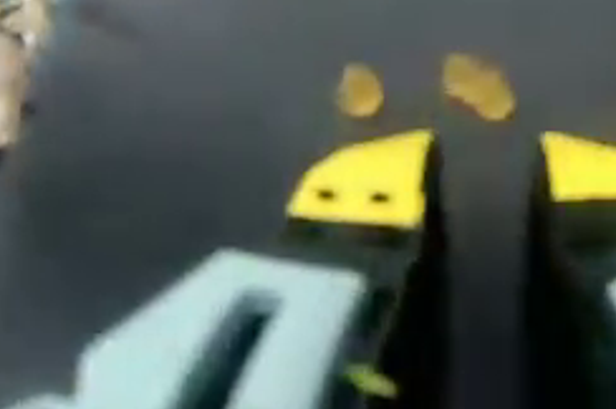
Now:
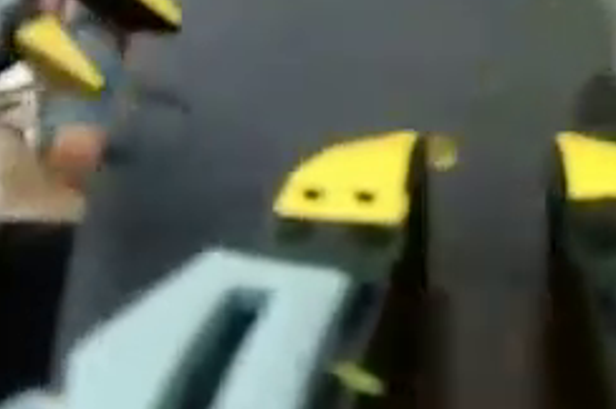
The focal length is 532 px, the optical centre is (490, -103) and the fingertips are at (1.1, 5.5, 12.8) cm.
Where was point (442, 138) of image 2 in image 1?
[475, 54]
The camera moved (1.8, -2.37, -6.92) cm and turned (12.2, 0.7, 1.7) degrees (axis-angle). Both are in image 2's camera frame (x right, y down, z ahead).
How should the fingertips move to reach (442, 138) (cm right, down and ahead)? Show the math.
Match in image 1: (475, 54)
Lens distortion: too large to triangulate
Depth ≈ 24.7 cm
Right of the camera ≈ -2.4 cm
Down from the camera ≈ 12.1 cm
Offset = (right, down, depth) − fingertips = (-2.4, 12.1, 24.7) − (1.1, 5.5, 12.8) = (-3.5, 6.6, 11.9) cm
Is that point where the fingertips would close? no
